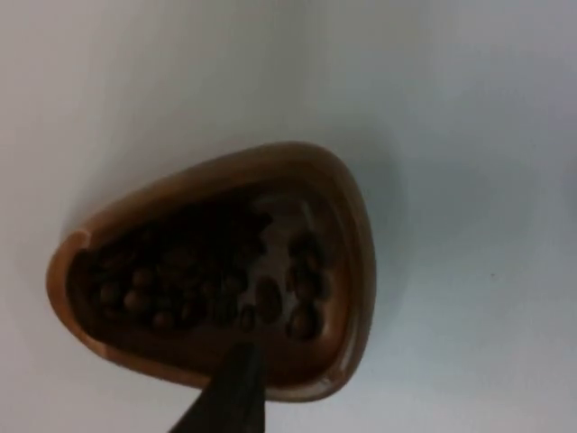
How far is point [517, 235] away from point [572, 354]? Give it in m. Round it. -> 0.05 m
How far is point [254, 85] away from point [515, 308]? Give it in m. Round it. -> 0.11 m
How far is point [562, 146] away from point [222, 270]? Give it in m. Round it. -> 0.11 m
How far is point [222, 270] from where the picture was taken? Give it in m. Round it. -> 0.18 m
